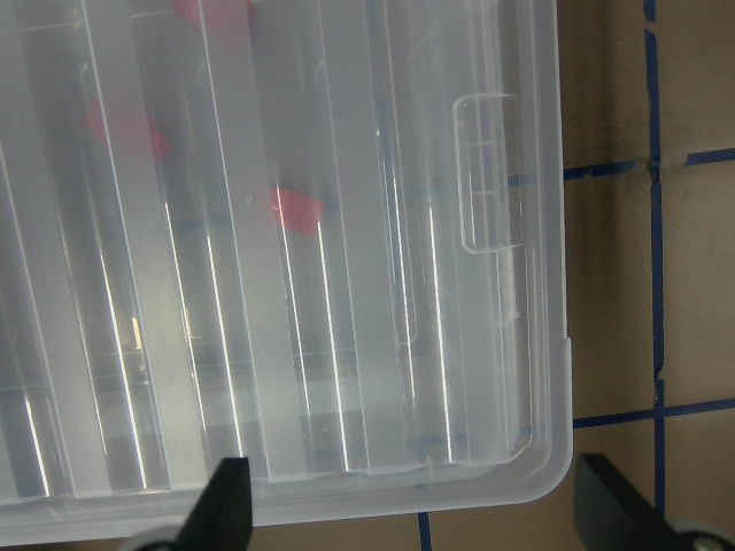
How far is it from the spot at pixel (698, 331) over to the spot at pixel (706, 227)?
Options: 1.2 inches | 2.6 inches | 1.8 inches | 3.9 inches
3.9 inches
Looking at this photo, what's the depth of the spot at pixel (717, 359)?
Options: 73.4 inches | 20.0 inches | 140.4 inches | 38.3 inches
20.0 inches
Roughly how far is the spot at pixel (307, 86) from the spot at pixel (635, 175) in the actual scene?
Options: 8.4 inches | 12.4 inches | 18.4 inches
12.4 inches
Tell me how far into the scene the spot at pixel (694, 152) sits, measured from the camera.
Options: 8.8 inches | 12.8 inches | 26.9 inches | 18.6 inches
18.6 inches
